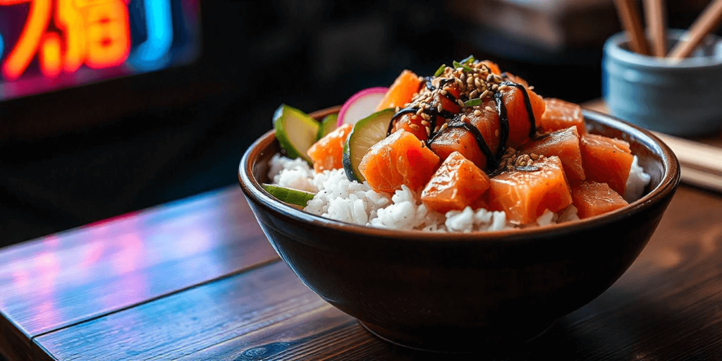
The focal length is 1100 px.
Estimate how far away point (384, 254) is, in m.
0.348
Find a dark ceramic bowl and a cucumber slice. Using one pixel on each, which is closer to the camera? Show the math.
Dark ceramic bowl: pixel (465, 263), depth ≈ 34.4 cm
Cucumber slice: pixel (364, 141), depth ≈ 41.4 cm
Comparison: 34.4 < 41.4
Answer: dark ceramic bowl
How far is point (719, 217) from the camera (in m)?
0.491
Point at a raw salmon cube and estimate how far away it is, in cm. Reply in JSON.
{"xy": [530, 190], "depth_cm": 35.8}
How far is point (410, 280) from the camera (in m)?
0.352
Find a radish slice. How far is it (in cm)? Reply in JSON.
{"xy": [361, 106], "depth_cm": 47.6}
